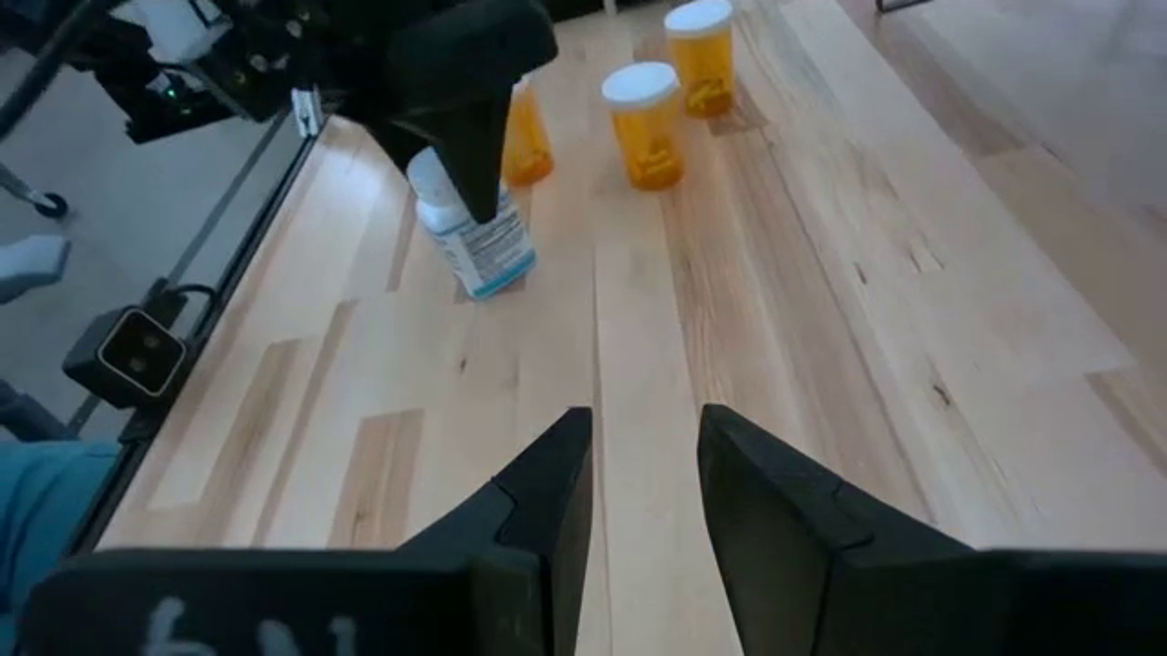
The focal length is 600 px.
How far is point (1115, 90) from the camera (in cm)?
33.8
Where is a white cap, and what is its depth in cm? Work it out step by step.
Location: (642, 82)
Edge pixels: (608, 101), (672, 69)
Apparent size = √((672 − 608)² + (101 − 69)²) = 72 px
Actual size ≈ 4.4 cm
Distance from the camera = focal length × actual size ÷ apparent size = 600 × 4.4 ÷ 72 = 36.7 cm
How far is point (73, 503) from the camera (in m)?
0.34
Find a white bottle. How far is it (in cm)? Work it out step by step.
Location: (487, 248)
Edge pixels: (427, 149), (512, 281)
Apparent size = √((512 − 427)² + (281 − 149)²) = 157 px
Actual size ≈ 8.8 cm
Distance from the camera = focal length × actual size ÷ apparent size = 600 × 8.8 ÷ 157 = 33.6 cm
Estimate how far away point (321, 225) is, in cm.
47.7
